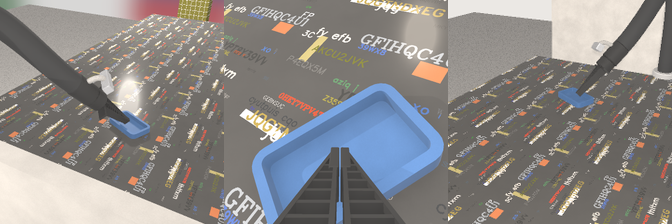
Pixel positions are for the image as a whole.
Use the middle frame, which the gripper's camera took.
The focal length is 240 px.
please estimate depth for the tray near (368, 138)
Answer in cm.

Approximately 16.9 centimetres.

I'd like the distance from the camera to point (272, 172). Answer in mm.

Approximately 174 millimetres.

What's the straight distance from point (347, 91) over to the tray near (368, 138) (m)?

Approximately 0.052 metres.

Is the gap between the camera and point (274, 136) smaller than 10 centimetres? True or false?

False.

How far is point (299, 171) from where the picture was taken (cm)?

Approximately 16.9 centimetres.

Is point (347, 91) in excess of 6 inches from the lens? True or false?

True.

